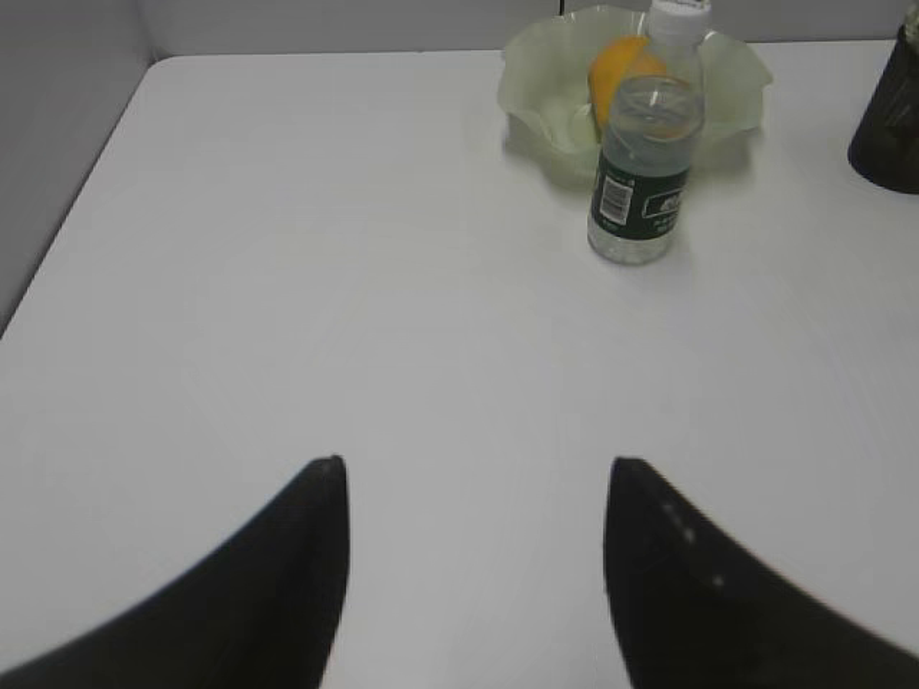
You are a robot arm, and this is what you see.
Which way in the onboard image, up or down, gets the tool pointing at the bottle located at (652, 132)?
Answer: up
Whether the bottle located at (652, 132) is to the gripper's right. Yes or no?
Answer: yes
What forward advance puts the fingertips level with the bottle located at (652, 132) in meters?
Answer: around 0.326 m
